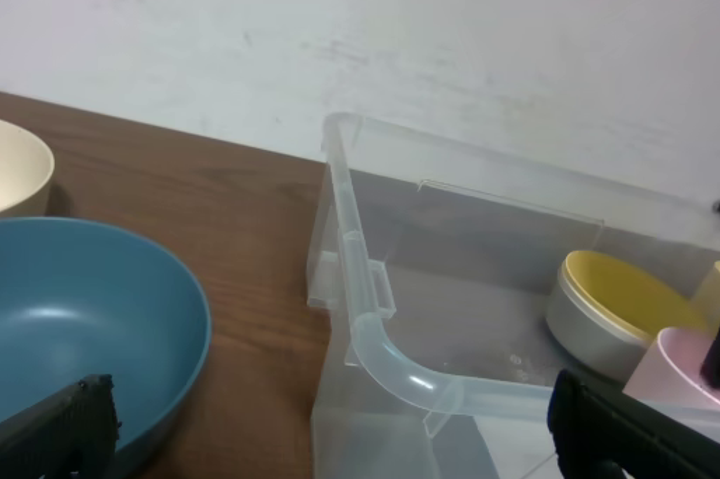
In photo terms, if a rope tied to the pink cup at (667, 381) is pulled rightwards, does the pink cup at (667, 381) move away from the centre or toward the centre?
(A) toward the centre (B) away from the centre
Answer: B
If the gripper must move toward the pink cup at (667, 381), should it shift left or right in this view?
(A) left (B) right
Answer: B
